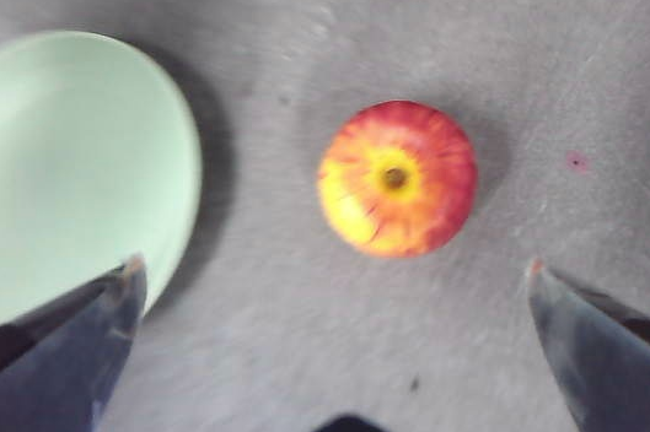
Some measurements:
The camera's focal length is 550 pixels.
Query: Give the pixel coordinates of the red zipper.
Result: I'd need a view that shows the red zipper, and this one doesn't.
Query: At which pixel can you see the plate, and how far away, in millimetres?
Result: (54, 176), 333 mm
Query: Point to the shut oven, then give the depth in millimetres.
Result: I'd need a view that shows the shut oven, and this one doesn't.
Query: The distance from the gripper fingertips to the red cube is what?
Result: No red cube in view, so I can't say.
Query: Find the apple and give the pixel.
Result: (398, 178)
